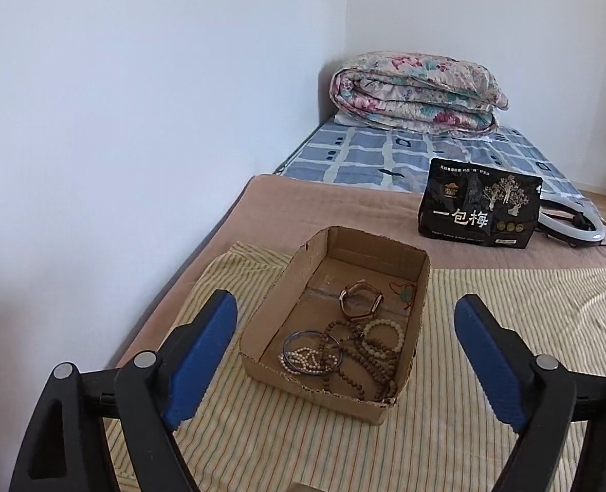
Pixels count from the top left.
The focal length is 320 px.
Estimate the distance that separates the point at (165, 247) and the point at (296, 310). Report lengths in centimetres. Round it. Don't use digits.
Twenty-three centimetres
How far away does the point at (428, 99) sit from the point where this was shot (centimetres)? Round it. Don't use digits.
One hundred nine centimetres
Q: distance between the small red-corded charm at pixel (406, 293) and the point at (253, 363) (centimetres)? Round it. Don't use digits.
Twenty-five centimetres
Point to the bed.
(321, 201)
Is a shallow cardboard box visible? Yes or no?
Yes
